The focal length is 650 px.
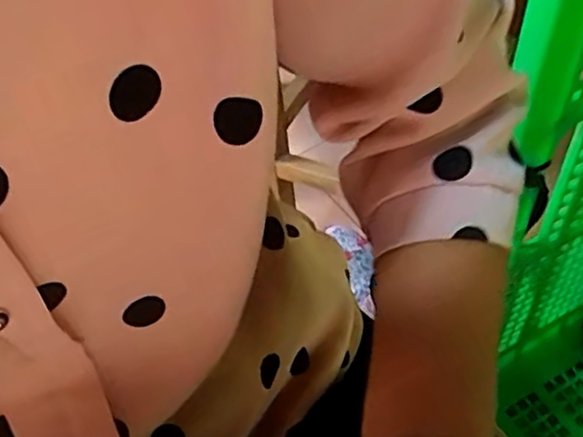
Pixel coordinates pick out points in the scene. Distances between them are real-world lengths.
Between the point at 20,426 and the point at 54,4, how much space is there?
17.2 centimetres

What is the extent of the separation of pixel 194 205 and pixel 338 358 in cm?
18.4

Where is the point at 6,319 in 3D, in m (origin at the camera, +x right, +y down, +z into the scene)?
(-0.096, 0.036, 0.229)

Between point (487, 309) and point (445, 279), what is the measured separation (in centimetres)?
2.4

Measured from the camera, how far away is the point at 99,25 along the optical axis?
0.20 metres

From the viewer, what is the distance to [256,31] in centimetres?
20.8

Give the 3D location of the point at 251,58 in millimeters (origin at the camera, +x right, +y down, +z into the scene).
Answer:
(-11, -48, 212)

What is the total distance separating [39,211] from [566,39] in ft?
1.05

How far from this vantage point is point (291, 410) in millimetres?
370

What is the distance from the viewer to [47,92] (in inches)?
7.98

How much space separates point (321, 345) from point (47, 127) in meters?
0.23

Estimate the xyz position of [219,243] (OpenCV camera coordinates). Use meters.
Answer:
(-0.026, 0.010, 0.252)

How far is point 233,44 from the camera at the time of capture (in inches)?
8.22

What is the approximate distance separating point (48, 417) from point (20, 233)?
0.322 feet

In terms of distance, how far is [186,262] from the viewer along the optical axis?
0.25 meters

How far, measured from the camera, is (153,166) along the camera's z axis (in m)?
0.23

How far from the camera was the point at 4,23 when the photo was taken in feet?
0.62

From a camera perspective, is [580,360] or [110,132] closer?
[110,132]

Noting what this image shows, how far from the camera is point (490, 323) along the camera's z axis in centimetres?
27.0
